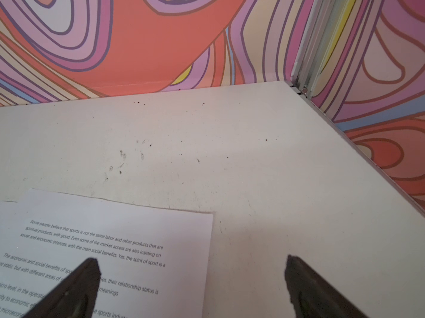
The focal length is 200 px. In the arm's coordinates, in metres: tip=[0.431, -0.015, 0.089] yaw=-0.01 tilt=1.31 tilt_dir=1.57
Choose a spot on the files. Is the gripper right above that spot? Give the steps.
Files: at (131, 233)
Where the gripper would land: (191, 311)
Error right in the image ≈ -0.057 m
Error up in the image ≈ 0.057 m
Image right, in the arm's axes = (cos(yaw), sin(yaw)) = (cos(-0.01), sin(-0.01)) = (1.000, -0.010)
Image up, in the arm's axes = (-sin(yaw), cos(yaw)) = (0.010, 1.000)
Move = error right × image right + error up × image up = -0.057 × (1.000, -0.010) + 0.057 × (0.010, 1.000) = (-0.056, 0.058) m
Target = tip + move = (0.431, -0.015) + (-0.056, 0.058) = (0.375, 0.043) m
Distance to move = √((-0.056)² + 0.058²) = 0.081 m
Lined up (within 0.02 m)? 0.081 ≥ 0.02, so no
